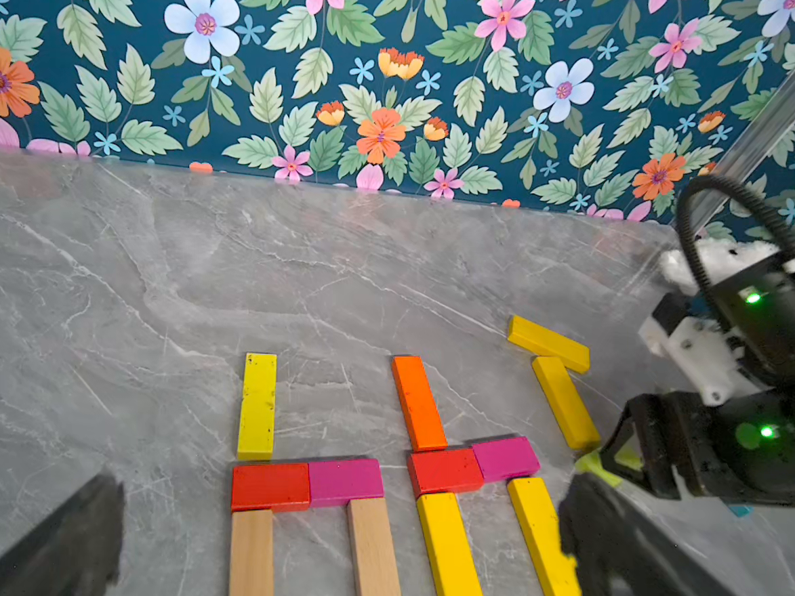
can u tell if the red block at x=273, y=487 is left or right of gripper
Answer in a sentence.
The lateral correction needed for the red block at x=273, y=487 is to the left.

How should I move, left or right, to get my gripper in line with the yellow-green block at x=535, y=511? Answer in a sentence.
Measured against the claw, the yellow-green block at x=535, y=511 lies right.

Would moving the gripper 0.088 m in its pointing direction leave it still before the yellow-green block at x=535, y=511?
yes

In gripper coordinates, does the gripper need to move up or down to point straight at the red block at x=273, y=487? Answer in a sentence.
To aim directly at the red block at x=273, y=487, the end effector must shift, in its own frame, down.

